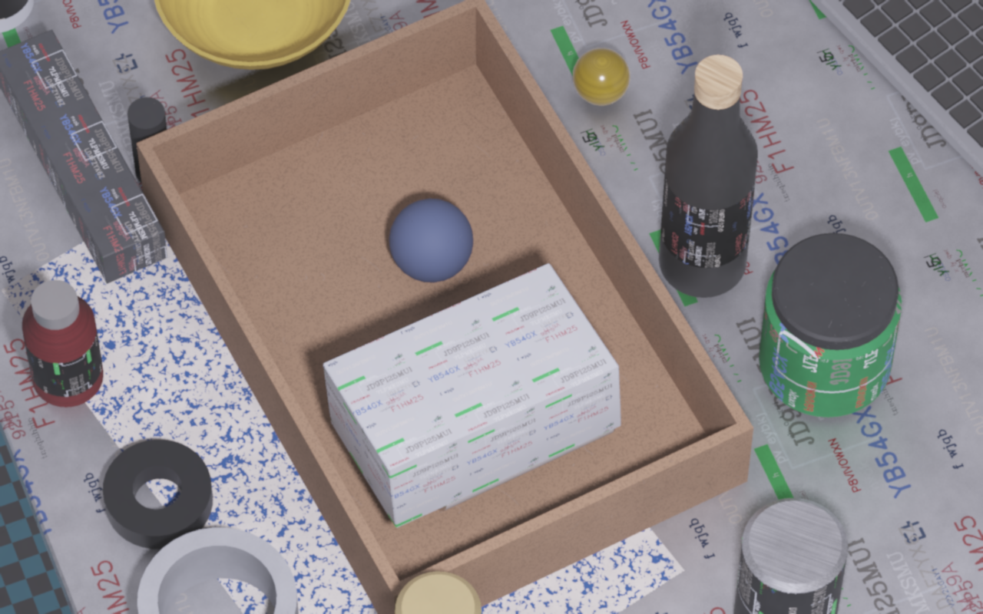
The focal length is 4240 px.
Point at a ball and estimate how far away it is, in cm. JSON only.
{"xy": [431, 240], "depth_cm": 282.7}
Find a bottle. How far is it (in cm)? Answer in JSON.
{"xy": [709, 186], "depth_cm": 274.8}
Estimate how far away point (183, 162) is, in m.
2.875
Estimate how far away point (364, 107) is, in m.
2.933
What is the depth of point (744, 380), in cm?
283.8
